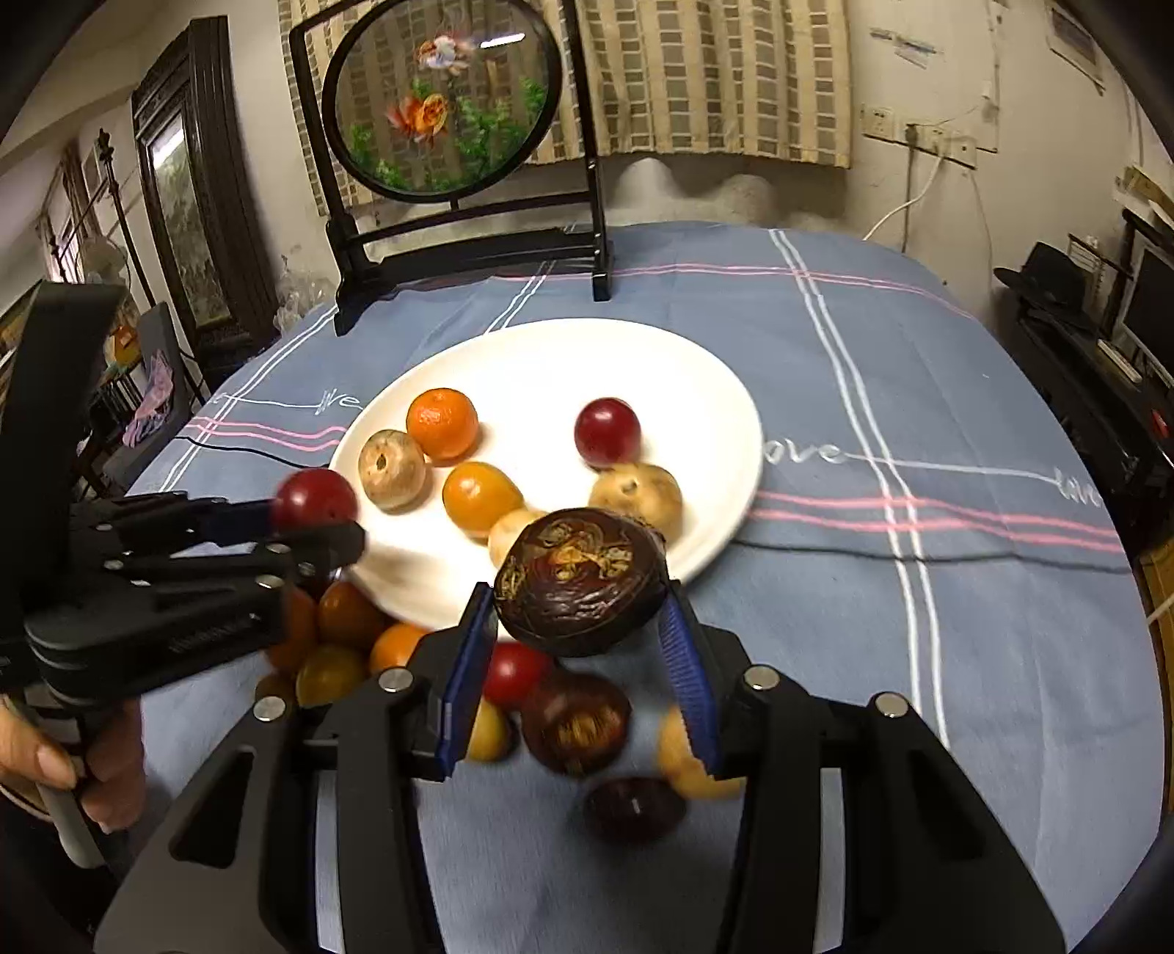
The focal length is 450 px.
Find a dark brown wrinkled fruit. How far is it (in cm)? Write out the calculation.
Position in the image: (581, 578)
Endpoints: (510, 550), (654, 616)
Size in pixels = √((654 − 510)² + (616 − 550)²) = 158 px
True size ≈ 4.1 cm
Distance from the camera = focal length × true size ÷ size in pixels = 450 × 4.1 ÷ 158 = 11.7 cm
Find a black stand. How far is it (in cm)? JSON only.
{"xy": [442, 103], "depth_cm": 35.7}
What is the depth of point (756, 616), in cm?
18.4
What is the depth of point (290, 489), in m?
0.158
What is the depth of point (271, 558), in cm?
11.5
